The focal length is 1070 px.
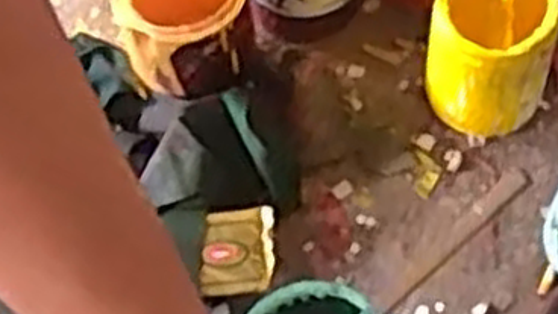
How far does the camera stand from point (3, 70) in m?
0.377

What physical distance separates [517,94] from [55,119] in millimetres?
542

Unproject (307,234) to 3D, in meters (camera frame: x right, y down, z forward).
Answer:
(0.024, 0.064, 0.901)

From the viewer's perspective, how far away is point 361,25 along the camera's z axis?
97.6 centimetres

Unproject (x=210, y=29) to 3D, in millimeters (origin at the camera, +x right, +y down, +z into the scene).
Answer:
(-54, -100, 841)

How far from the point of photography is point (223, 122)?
86.1 centimetres

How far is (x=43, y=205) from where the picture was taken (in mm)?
397

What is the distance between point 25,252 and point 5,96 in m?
0.061

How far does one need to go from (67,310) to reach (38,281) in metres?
0.017

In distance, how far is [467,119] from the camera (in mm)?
910

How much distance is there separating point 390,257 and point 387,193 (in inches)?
2.22

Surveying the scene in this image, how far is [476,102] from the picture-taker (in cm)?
88.7

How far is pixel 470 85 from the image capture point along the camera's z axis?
86.5 centimetres

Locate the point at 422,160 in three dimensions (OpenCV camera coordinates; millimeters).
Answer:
(124, 3, 925)

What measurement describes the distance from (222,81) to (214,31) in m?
0.064

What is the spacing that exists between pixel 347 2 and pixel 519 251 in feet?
0.897

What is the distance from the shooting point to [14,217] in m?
0.396

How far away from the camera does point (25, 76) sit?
0.382 metres
